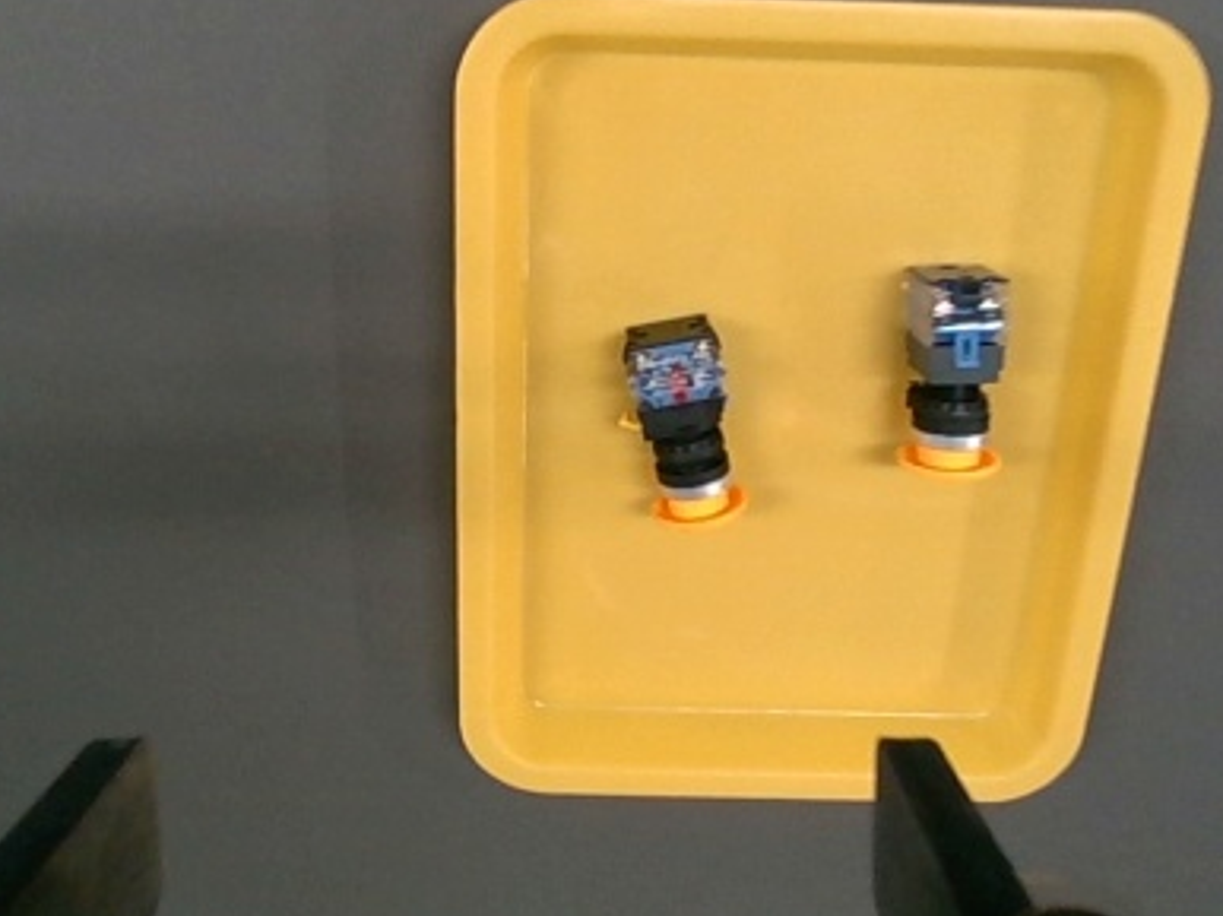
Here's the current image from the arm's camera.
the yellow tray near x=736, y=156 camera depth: 0.463 metres
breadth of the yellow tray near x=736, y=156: 0.265 metres
